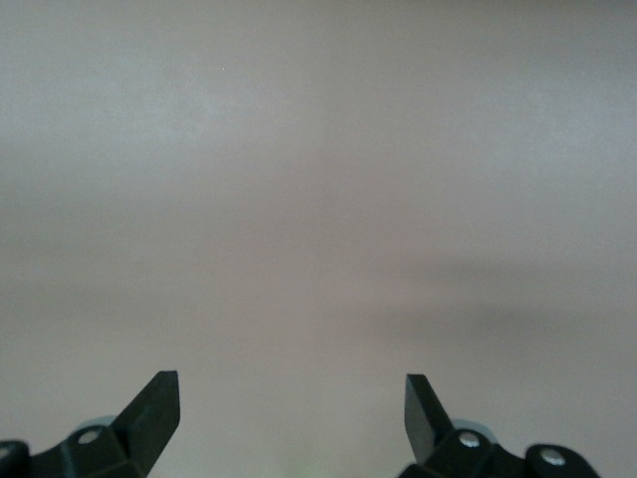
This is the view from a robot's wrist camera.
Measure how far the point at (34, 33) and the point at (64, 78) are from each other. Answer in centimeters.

6.6 cm

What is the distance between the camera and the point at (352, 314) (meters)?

0.591 m

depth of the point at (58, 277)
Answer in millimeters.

589 mm

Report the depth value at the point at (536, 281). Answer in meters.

0.575 m

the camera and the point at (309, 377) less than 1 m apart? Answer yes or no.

yes

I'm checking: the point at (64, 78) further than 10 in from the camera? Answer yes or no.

yes

